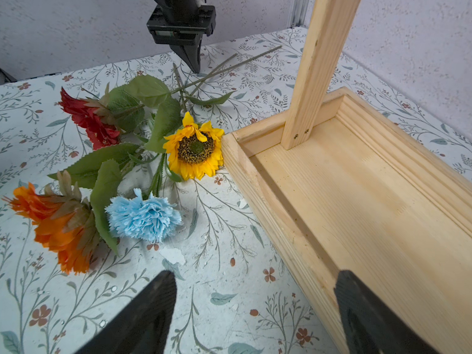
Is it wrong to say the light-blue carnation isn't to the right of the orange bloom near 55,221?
Yes.
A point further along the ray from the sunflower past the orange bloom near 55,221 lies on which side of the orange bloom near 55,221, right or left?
Left.
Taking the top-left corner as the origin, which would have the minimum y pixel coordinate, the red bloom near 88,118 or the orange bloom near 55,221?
The red bloom.
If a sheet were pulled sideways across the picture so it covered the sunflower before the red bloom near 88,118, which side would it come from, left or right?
Right.
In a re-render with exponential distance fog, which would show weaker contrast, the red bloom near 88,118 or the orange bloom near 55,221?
The red bloom.
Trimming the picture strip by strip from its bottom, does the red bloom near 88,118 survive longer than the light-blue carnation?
Yes.
